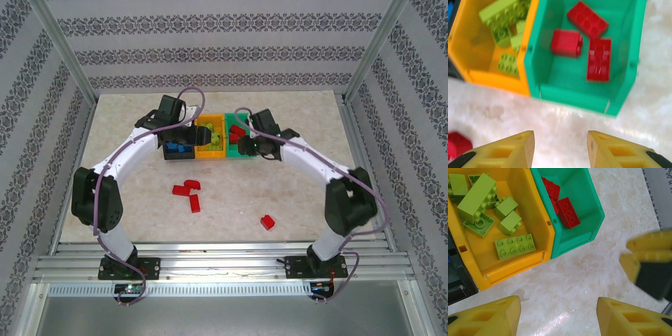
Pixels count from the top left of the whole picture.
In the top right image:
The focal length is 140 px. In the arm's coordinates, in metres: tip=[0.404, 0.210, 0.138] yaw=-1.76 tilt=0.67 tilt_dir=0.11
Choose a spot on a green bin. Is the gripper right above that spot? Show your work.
Green bin: pixel (577, 98)
Going straight down, the gripper lands at: (578, 123)
Offset right in the picture ~ 0.004 m
Offset up in the picture ~ 0.034 m
Picture right, in the arm's axes = (cos(yaw), sin(yaw)) = (cos(-1.76), sin(-1.76)) = (-0.188, -0.982)
Picture up, in the arm's axes = (-sin(yaw), cos(yaw)) = (0.982, -0.188)
Move = offset right * picture right + offset up * picture up = 0.004 * (-0.188, -0.982) + 0.034 * (0.982, -0.188) = (0.033, -0.010) m
Goal = tip + move = (0.404, 0.210) + (0.033, -0.010) = (0.437, 0.200) m
Distance to move = sqrt(0.033**2 + (-0.010)**2) = 0.034 m
Lined up (within 0.02 m)? 0.034 >= 0.02, so no
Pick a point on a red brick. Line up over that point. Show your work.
Red brick: pixel (456, 145)
Going straight down, the gripper lands at: (578, 123)
Offset right in the picture ~ -0.193 m
Offset up in the picture ~ -0.037 m
Picture right, in the arm's axes = (cos(yaw), sin(yaw)) = (cos(-1.76), sin(-1.76)) = (-0.188, -0.982)
Picture up, in the arm's axes = (-sin(yaw), cos(yaw)) = (0.982, -0.188)
Move = offset right * picture right + offset up * picture up = -0.193 * (-0.188, -0.982) + (-0.037) * (0.982, -0.188) = (0.000, 0.196) m
Goal = tip + move = (0.404, 0.210) + (0.000, 0.196) = (0.404, 0.406) m
Distance to move = sqrt(0.000**2 + 0.196**2) = 0.196 m
Lined up to begin with (within 0.02 m)? 0.196 >= 0.02, so no
